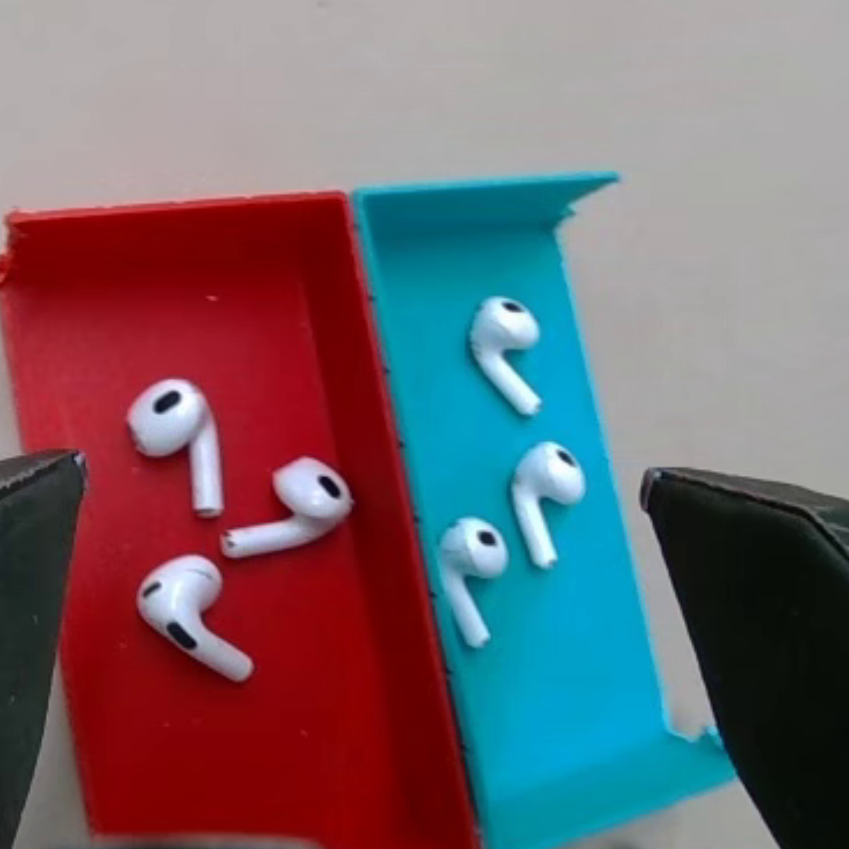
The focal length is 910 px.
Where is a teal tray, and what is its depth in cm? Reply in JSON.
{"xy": [574, 688], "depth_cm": 22.6}
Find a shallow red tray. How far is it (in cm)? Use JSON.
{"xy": [274, 755], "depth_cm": 20.1}
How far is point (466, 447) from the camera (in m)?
0.229
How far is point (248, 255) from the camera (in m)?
0.213
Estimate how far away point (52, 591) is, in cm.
9.3
